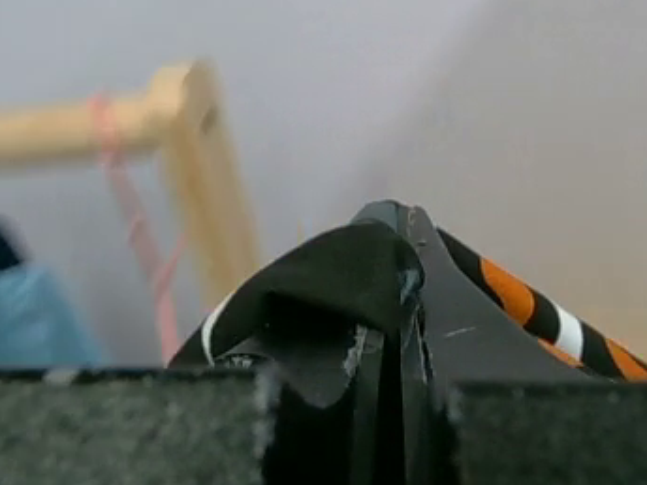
- Depth of the wall @ (x=632, y=19) from the viewer? No need to be exact. Reply in plain English.
- As far as I can tell, the wall @ (x=632, y=19) is 562 millimetres from the camera.
- Depth of the spot at (x=536, y=166) from the viewer? No need to be exact. Reply in plain English.
- As far as I can tell, the spot at (x=536, y=166) is 638 millimetres from the camera.
- Depth of the spot at (x=452, y=25) from the viewer? No need to be exact. Reply in plain English.
- As far as I can tell, the spot at (x=452, y=25) is 583 millimetres from the camera.
- Depth of the spot at (x=448, y=177) from the viewer? No need to be exact. Reply in plain English.
- As far as I can tell, the spot at (x=448, y=177) is 653 millimetres from the camera.
